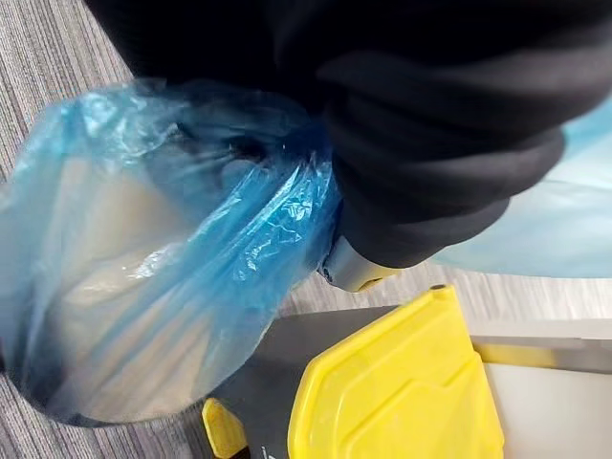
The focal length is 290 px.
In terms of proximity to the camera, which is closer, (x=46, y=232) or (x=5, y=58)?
(x=46, y=232)

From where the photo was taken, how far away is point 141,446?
52.9 cm

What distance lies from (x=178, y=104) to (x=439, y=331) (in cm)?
37.1

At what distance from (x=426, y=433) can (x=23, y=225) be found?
14.99 inches

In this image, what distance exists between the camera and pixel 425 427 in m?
0.316

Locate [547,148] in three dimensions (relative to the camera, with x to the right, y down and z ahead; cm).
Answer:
(4.9, -1.9, 6.1)

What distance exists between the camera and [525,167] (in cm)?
6.1

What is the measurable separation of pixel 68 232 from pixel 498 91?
0.433ft

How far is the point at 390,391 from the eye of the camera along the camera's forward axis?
0.296m

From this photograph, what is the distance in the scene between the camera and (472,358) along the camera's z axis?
15.76 inches

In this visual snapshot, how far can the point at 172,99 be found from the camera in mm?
109

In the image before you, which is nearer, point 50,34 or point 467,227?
point 467,227

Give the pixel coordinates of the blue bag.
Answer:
(142, 287)

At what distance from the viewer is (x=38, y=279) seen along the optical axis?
0.100 m

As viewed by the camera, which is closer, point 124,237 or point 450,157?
point 450,157

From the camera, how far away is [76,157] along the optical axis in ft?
0.354

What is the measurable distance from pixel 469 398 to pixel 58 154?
0.472m

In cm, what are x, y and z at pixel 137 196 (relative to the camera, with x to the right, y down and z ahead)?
(-6.3, -1.5, 10.5)
